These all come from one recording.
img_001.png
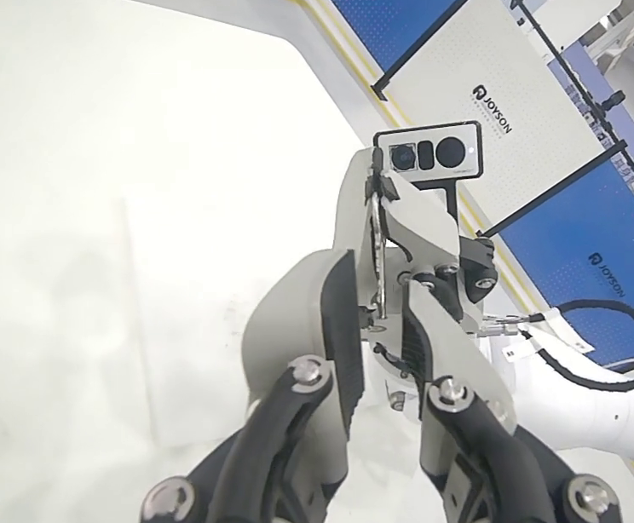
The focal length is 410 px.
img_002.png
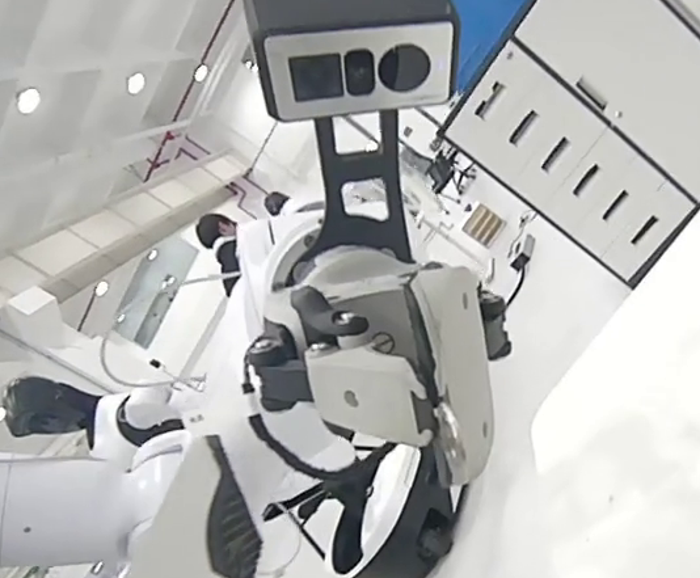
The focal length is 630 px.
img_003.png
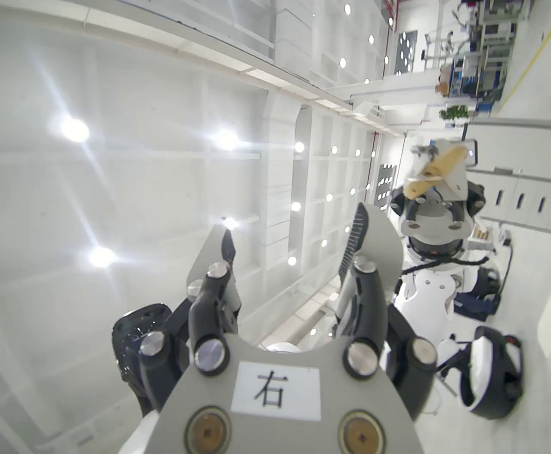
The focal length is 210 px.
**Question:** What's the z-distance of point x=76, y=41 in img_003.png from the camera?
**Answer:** Its depth is about 321 centimetres.

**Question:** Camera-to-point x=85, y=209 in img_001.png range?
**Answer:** Looks like 32 centimetres.

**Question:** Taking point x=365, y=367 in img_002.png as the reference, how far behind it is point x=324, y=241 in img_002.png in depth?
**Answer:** It's 11 centimetres farther away.

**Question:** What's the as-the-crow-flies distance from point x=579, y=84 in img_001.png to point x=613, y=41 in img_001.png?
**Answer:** I get 423 centimetres.

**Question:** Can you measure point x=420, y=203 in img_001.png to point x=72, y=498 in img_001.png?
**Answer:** Somewhere around 24 centimetres.

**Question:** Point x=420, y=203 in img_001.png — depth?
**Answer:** The depth is 14 centimetres.

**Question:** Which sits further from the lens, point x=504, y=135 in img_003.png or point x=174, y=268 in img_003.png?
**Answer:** Looks like point x=174, y=268 in img_003.png.

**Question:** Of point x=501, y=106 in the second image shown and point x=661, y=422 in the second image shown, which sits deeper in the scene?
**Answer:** Point x=501, y=106 in the second image shown is deeper.

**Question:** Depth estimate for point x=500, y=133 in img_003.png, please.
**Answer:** Close to 146 centimetres.

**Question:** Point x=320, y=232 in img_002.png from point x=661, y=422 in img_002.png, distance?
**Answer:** Somewhere around 26 centimetres.

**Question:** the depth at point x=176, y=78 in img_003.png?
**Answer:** Depth: 445 centimetres.

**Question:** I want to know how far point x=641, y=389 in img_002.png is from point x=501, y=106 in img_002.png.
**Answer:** The distance is about 157 centimetres.

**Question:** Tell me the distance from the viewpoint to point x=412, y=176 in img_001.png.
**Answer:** 25 centimetres, roughly.

